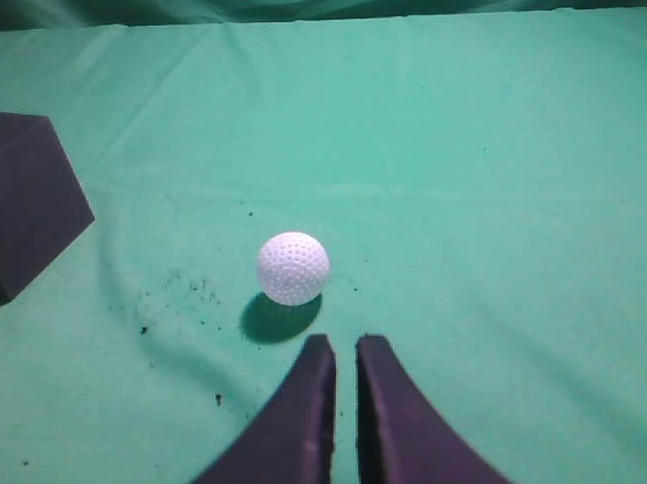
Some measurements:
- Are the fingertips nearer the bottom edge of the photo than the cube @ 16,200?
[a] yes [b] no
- a
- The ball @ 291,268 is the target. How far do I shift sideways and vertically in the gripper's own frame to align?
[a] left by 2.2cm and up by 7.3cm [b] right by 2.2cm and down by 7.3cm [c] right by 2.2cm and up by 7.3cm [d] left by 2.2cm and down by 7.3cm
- d
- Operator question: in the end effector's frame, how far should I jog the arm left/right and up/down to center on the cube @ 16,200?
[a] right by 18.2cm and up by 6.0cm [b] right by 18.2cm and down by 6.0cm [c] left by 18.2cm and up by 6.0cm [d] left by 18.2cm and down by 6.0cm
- d
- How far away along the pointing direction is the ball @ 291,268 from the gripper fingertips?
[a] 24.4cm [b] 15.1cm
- b
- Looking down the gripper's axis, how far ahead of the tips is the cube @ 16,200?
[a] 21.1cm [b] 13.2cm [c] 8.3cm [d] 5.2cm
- a
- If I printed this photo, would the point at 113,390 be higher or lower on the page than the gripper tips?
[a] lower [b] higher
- a
